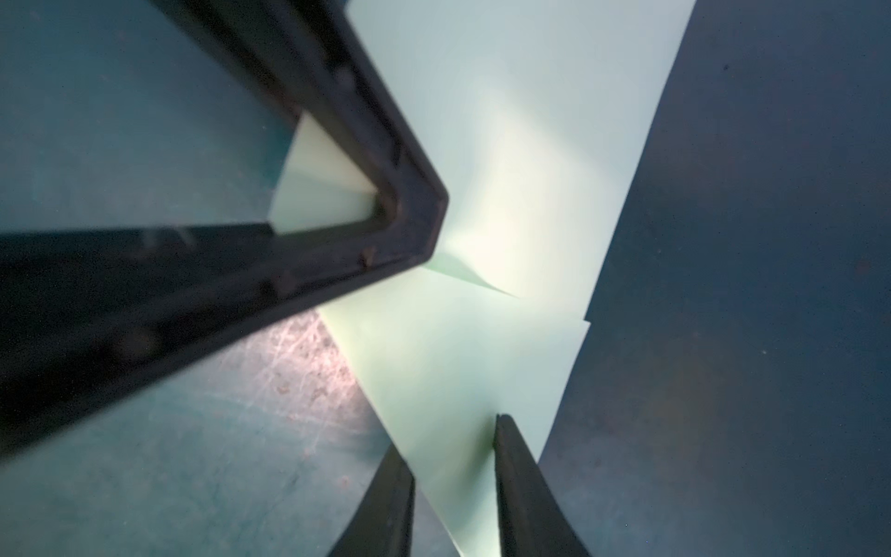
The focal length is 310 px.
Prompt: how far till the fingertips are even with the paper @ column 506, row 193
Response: The paper @ column 506, row 193: 35 millimeters.

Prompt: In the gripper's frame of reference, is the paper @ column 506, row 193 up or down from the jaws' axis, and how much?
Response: It's 60 millimeters up.

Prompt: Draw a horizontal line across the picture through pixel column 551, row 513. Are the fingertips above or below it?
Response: The fingertips appear above pixel column 551, row 513 in the picture.

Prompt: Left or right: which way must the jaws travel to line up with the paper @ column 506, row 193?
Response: Right, as far as I can tell.

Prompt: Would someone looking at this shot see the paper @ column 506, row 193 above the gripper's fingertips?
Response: Yes.

